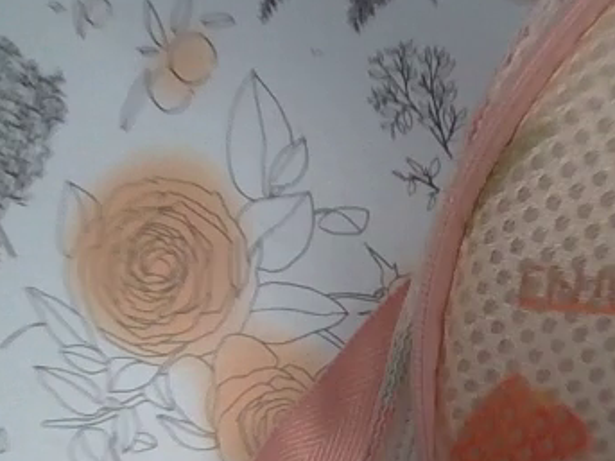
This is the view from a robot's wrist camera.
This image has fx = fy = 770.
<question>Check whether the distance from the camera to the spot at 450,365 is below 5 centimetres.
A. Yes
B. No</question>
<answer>B.</answer>
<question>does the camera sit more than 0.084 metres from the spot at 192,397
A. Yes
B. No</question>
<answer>A.</answer>
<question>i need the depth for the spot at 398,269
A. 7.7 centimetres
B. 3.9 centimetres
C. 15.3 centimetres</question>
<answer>C.</answer>
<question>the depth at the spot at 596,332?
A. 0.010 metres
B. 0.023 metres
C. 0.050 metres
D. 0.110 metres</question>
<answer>D.</answer>
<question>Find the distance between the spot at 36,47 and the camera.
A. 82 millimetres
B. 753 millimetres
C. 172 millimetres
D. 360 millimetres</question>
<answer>C.</answer>
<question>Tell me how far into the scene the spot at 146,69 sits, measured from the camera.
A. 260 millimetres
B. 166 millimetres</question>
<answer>B.</answer>
